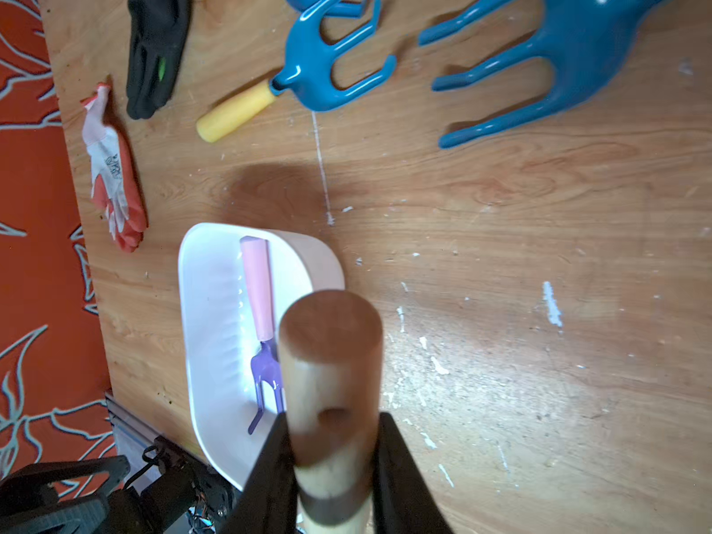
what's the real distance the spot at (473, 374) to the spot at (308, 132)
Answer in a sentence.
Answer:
The direct distance between the spot at (473, 374) and the spot at (308, 132) works out to 0.230 meters.
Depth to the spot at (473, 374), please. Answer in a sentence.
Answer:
From where the picture was taken, the spot at (473, 374) is about 0.229 meters away.
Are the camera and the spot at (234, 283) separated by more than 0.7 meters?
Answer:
No.
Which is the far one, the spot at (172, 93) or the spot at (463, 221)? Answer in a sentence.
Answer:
Of the spot at (172, 93) and the spot at (463, 221), the camera is farther from the spot at (172, 93).
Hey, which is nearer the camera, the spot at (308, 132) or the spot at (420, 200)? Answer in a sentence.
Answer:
Between the spot at (308, 132) and the spot at (420, 200), the one closer to the camera is the spot at (420, 200).
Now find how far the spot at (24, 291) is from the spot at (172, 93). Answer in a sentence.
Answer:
distance from the spot at (172, 93) to the spot at (24, 291) is roughly 0.473 meters
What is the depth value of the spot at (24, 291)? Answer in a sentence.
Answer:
In camera coordinates, the spot at (24, 291) has a depth of 0.510 meters.
